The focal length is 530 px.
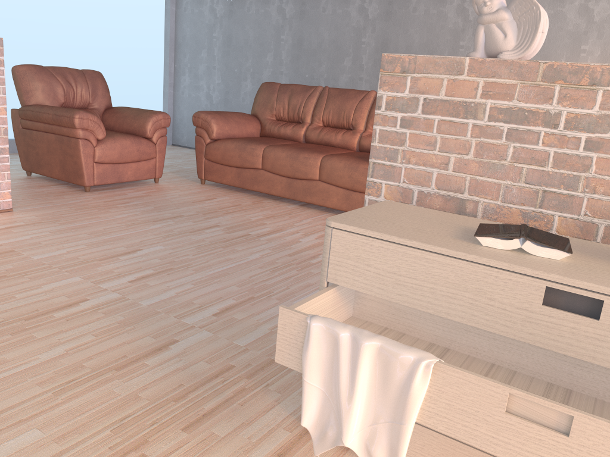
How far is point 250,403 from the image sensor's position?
159cm

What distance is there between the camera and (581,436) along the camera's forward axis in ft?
2.90

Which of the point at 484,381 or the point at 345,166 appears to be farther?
the point at 345,166

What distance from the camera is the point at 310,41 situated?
5.91 m

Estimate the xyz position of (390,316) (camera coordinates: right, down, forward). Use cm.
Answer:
(23, 24, 144)

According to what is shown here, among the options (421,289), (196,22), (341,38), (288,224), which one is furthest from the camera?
(196,22)

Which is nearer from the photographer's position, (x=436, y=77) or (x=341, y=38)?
(x=436, y=77)

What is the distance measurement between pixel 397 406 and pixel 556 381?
0.43 metres

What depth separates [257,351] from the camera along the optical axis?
190 centimetres

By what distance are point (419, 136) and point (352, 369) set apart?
833 millimetres

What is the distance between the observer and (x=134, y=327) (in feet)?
6.55

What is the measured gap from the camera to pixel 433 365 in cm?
100

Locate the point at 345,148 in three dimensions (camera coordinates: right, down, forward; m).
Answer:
(0.36, -0.70, 4.60)

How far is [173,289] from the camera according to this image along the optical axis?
239 centimetres

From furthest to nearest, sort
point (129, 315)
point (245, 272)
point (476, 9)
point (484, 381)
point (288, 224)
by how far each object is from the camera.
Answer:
1. point (288, 224)
2. point (245, 272)
3. point (129, 315)
4. point (476, 9)
5. point (484, 381)

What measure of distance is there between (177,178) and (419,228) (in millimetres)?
3993

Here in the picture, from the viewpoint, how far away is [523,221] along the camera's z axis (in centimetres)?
151

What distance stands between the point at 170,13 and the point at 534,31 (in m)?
6.33

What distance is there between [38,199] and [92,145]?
57 centimetres

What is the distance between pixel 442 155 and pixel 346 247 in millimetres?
508

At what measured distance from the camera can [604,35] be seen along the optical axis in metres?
4.40

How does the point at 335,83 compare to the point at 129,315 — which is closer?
the point at 129,315

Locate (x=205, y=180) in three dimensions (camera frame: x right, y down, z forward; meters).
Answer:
(-0.91, -0.44, 4.82)
